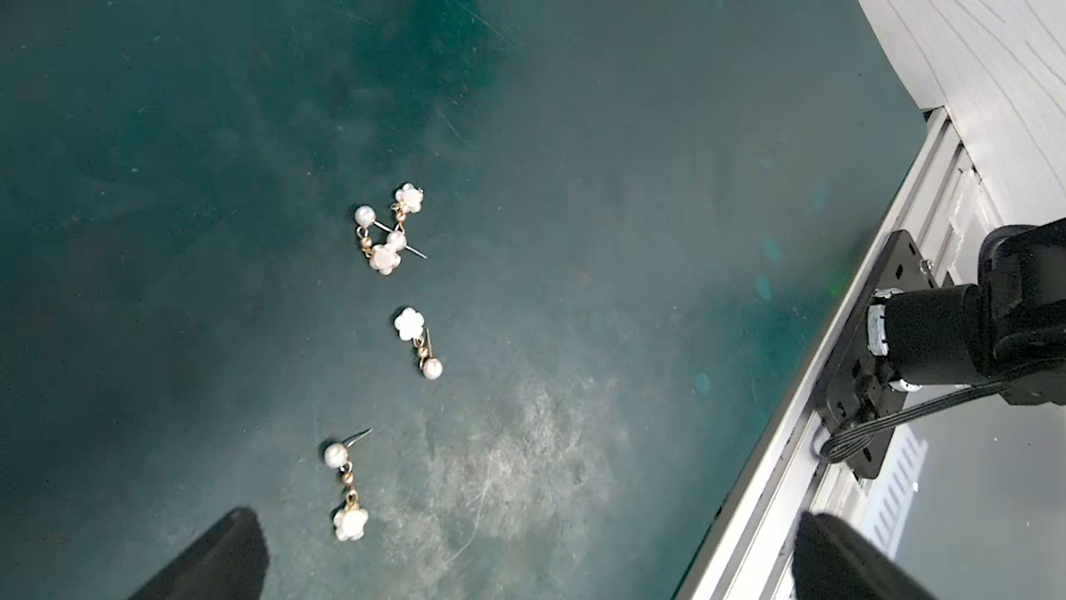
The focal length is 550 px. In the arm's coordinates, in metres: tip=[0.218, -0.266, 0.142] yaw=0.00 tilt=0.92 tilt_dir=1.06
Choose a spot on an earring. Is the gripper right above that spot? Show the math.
Earring: at (411, 323)
Going straight down, the gripper lands at: (342, 480)
Error right in the picture: about 0.021 m
Error up in the picture: about 0.056 m
Picture right, in the arm's axes = (cos(yaw), sin(yaw)) = (cos(0.00), sin(0.00)) = (1.000, 0.000)
Picture up, in the arm's axes = (-sin(yaw), cos(yaw)) = (0.000, 1.000)
Move = error right * picture right + error up * picture up = 0.021 * (1.000, 0.000) + 0.056 * (0.000, 1.000) = (0.021, 0.056) m
Target = tip + move = (0.218, -0.266) + (0.021, 0.056) = (0.239, -0.210) m
Length of the move = sqrt(0.021^2 + 0.056^2) = 0.060 m
Lined up (within 0.02 m)? 0.060 >= 0.02, so no
